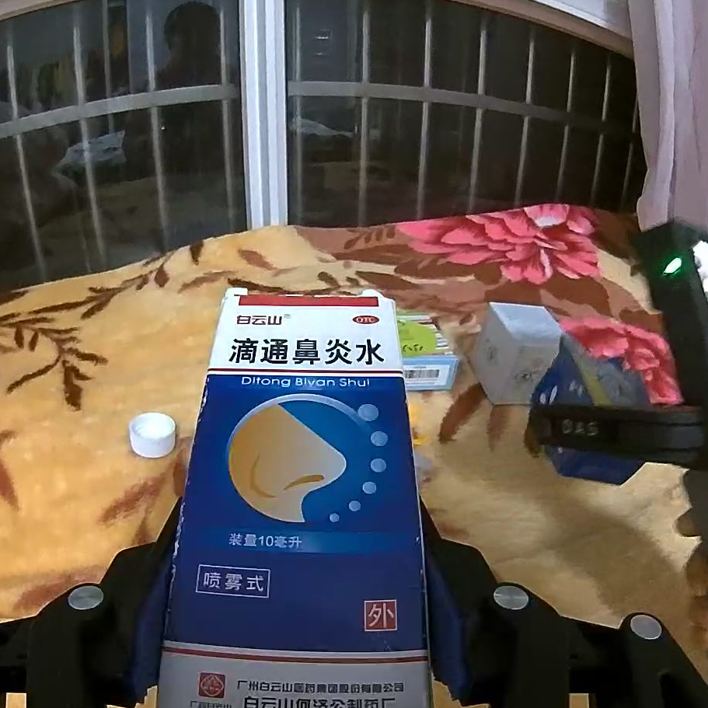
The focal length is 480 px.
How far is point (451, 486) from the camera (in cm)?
30.9
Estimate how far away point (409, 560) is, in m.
0.087
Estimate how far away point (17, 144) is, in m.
0.562
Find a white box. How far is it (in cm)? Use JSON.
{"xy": [519, 340], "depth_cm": 33.4}
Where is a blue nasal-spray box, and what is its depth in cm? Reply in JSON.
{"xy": [298, 593], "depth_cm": 8.4}
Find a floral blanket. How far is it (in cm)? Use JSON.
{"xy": [1, 491], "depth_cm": 28.2}
